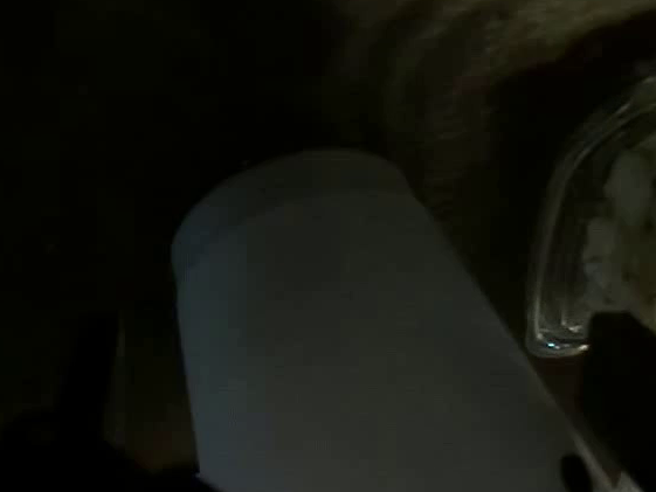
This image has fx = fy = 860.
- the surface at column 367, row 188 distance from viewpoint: 18.6cm
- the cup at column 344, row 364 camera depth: 15.1cm
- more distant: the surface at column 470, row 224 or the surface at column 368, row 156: the surface at column 470, row 224
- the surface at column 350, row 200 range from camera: 18.1cm
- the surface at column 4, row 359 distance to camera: 22.0cm
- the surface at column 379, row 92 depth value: 18.5cm
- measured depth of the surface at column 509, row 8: 17.8cm
